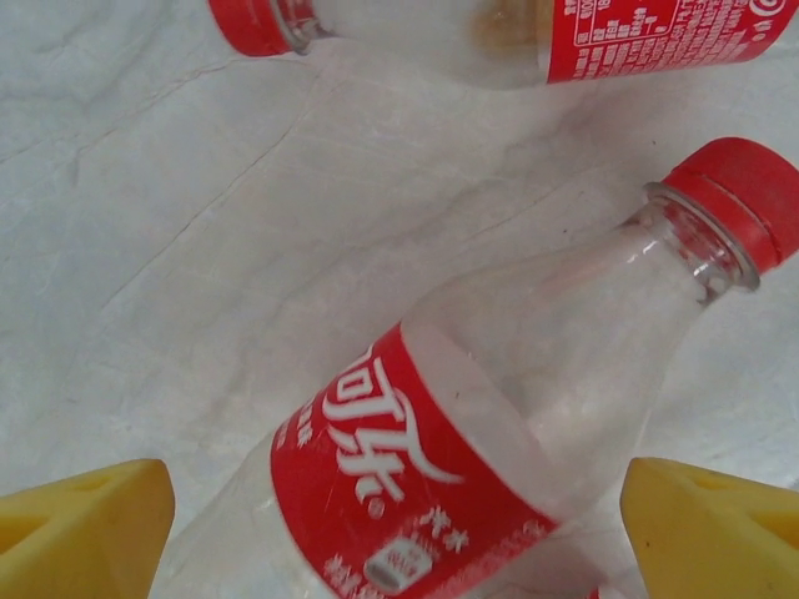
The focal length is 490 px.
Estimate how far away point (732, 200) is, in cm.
9.5
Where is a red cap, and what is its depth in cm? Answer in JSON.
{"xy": [744, 184], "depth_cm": 9.5}
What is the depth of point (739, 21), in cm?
9.6
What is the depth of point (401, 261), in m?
0.157
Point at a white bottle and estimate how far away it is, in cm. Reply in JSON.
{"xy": [345, 518], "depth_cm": 10.0}
